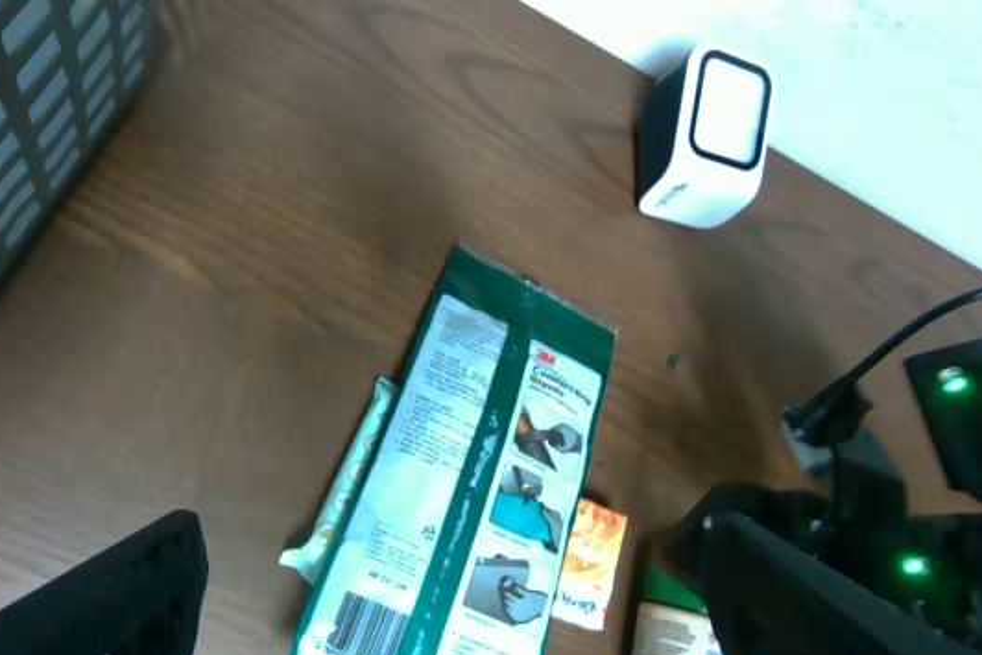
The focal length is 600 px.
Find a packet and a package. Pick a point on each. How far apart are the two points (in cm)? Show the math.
Packet: at (303, 559), depth ≈ 34.3 cm
Package: at (434, 589), depth ≈ 32.6 cm
Gap across the image ≈ 7.6 cm
Depth gap = 34.3 − 32.6 = 1.7 cm
Distance = √(gap across the image² + depth gap²) = √(7.6² + 1.7²) = 7.8 cm
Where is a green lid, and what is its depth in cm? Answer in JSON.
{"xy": [663, 591], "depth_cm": 38.3}
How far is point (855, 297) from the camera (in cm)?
58.6
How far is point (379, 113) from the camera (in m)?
0.45
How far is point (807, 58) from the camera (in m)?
0.50
